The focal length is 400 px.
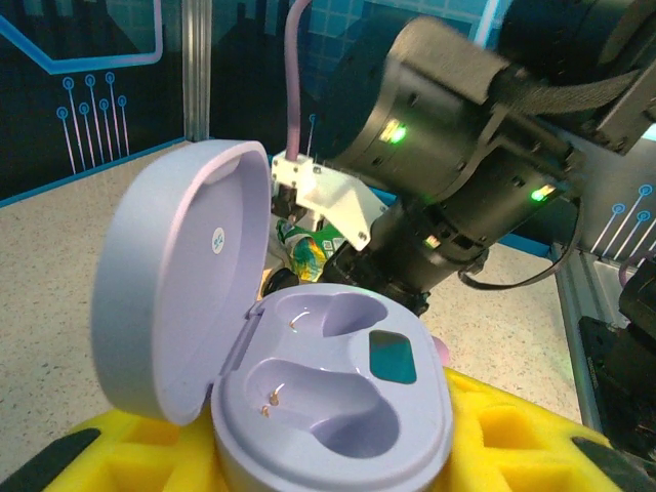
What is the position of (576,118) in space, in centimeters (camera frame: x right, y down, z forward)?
(10.4, -5.3, 16.5)

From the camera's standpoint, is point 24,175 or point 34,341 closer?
point 34,341

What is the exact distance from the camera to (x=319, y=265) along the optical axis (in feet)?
1.516

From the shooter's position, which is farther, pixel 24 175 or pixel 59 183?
pixel 59 183

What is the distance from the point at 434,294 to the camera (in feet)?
1.648

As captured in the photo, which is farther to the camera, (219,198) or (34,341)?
(34,341)

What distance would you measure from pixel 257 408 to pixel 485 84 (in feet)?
0.507

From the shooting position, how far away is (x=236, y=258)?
0.094m

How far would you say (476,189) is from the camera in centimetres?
19.4

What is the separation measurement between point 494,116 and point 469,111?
12 millimetres

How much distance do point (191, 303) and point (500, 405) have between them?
57 mm

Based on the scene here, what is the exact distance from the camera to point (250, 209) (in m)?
0.092

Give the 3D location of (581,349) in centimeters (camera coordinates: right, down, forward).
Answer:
(29.4, 12.0, 45.8)

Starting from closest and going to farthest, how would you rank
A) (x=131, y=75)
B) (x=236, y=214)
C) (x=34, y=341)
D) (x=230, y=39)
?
1. (x=236, y=214)
2. (x=34, y=341)
3. (x=131, y=75)
4. (x=230, y=39)

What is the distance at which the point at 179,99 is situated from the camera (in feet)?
2.614

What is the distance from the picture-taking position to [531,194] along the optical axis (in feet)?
0.605

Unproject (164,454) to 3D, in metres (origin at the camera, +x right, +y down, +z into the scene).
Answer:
(-0.023, 0.030, 0.056)

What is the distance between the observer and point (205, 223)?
7.5cm

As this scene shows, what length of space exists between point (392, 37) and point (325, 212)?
115mm

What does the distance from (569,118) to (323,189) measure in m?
0.136

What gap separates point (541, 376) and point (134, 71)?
0.749 metres

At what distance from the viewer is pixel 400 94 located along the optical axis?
0.490 feet

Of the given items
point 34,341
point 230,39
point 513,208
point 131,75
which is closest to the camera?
point 513,208
